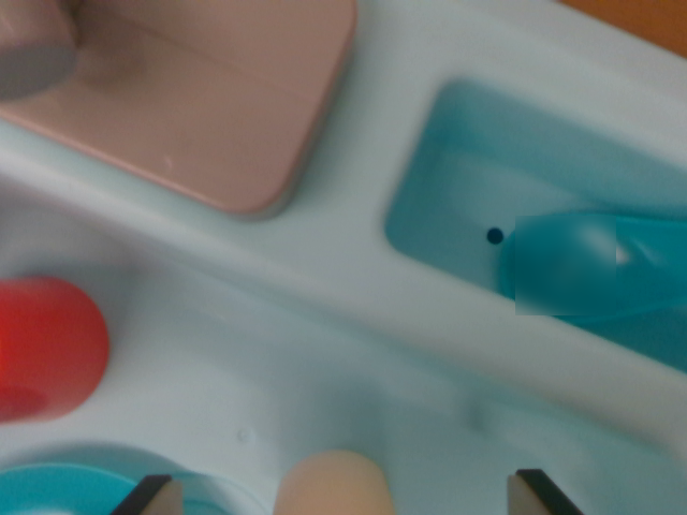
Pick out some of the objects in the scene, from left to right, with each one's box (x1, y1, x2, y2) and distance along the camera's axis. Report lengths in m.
1. red cup: [0, 278, 108, 423]; 0.159 m
2. beige cup: [0, 0, 76, 101]; 0.088 m
3. pinkish brown plastic tray: [0, 0, 356, 215]; 0.117 m
4. teal plastic bowl: [0, 464, 229, 515]; 0.177 m
5. light blue toy sink: [385, 80, 687, 371]; 0.173 m
6. teal plastic spoon: [500, 214, 687, 324]; 0.168 m

